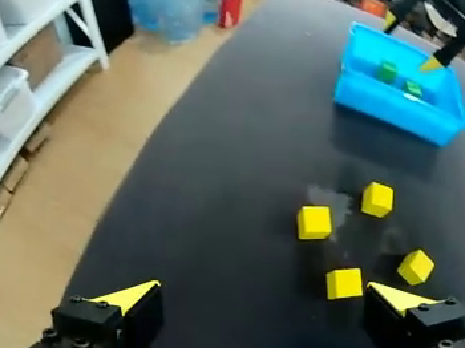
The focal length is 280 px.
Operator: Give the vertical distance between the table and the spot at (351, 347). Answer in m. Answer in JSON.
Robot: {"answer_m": 0.000}
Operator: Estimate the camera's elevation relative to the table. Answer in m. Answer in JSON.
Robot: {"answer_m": 0.309}
